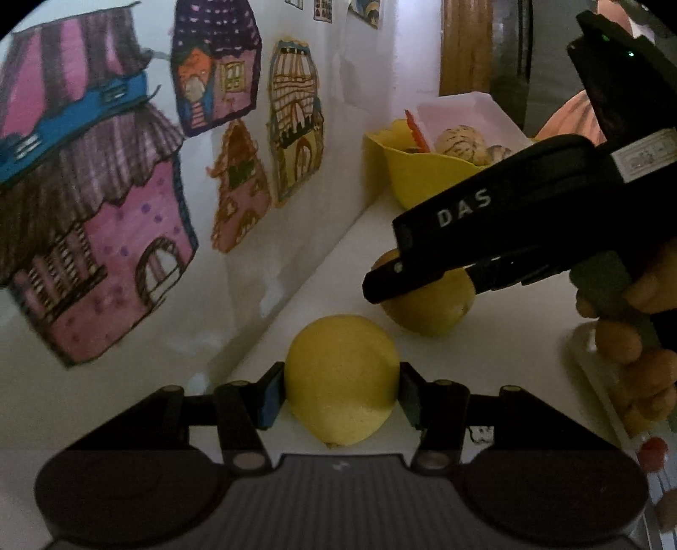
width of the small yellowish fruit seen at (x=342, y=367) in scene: 0.048 meters.
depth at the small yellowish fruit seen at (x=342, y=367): 0.119 meters.
